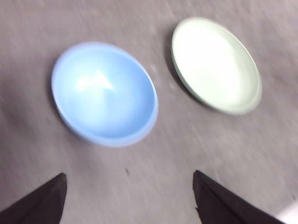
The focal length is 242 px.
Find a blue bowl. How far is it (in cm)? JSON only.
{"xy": [104, 94], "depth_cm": 36.4}
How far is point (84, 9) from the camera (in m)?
0.424
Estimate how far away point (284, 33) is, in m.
0.670
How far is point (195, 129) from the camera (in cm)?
41.5
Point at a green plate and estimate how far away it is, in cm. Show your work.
Location: (216, 64)
Opposite edges: (175, 27), (255, 107)
Size in the image = √((255 - 175)² + (107 - 27)²) = 113 px
Physical size ≈ 21.5 cm
Distance = focal length · physical size / size in the image = 242 · 21.5 / 113 = 46.0 cm
